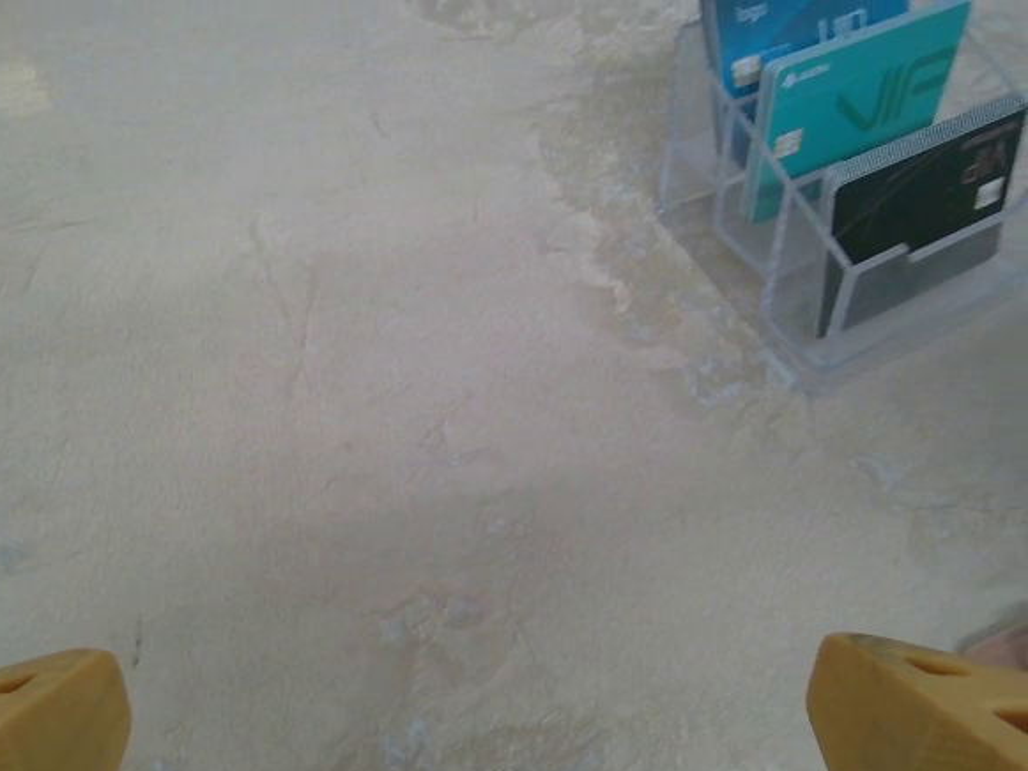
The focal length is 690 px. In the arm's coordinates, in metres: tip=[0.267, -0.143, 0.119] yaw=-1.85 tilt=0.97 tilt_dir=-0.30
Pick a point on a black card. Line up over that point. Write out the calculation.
Black card: at (931, 195)
Where the gripper would land: (443, 739)
Offset right in the image ~ 0.158 m
Offset up in the image ~ 0.163 m
Image right, in the arm's axes = (cos(yaw), sin(yaw)) = (cos(-1.85), sin(-1.85)) = (-0.276, -0.961)
Image up, in the arm's axes = (-sin(yaw), cos(yaw)) = (0.961, -0.276)
Move = offset right * image right + offset up * image up = 0.158 * (-0.276, -0.961) + 0.163 * (0.961, -0.276) = (0.113, -0.197) m
Target = tip + move = (0.267, -0.143) + (0.113, -0.197) = (0.380, -0.340) m
Length of the move = sqrt(0.113**2 + (-0.197)**2) = 0.227 m
Lined up before the move (within 0.02 m)? 0.227 >= 0.02, so no
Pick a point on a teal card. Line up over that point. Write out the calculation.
Teal card: at (860, 98)
Where the gripper would land: (443, 739)
Offset right in the image ~ 0.137 m
Offset up in the image ~ 0.195 m
Image right, in the arm's axes = (cos(yaw), sin(yaw)) = (cos(-1.85), sin(-1.85)) = (-0.276, -0.961)
Image up, in the arm's axes = (-sin(yaw), cos(yaw)) = (0.961, -0.276)
Move = offset right * image right + offset up * image up = 0.137 * (-0.276, -0.961) + 0.195 * (0.961, -0.276) = (0.150, -0.185) m
Target = tip + move = (0.267, -0.143) + (0.150, -0.185) = (0.417, -0.328) m
Length of the move = sqrt(0.150**2 + (-0.185)**2) = 0.238 m
Lined up before the move (within 0.02 m)? 0.238 >= 0.02, so no
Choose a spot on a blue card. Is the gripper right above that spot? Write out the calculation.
Blue card: at (788, 29)
Where the gripper would land: (443, 739)
Offset right in the image ~ 0.111 m
Offset up in the image ~ 0.214 m
Image right, in the arm's axes = (cos(yaw), sin(yaw)) = (cos(-1.85), sin(-1.85)) = (-0.276, -0.961)
Image up, in the arm's axes = (-sin(yaw), cos(yaw)) = (0.961, -0.276)
Move = offset right * image right + offset up * image up = 0.111 * (-0.276, -0.961) + 0.214 * (0.961, -0.276) = (0.175, -0.166) m
Target = tip + move = (0.267, -0.143) + (0.175, -0.166) = (0.442, -0.309) m
Length of the move = sqrt(0.175**2 + (-0.166)**2) = 0.241 m
Lined up (within 0.02 m)? 0.241 >= 0.02, so no
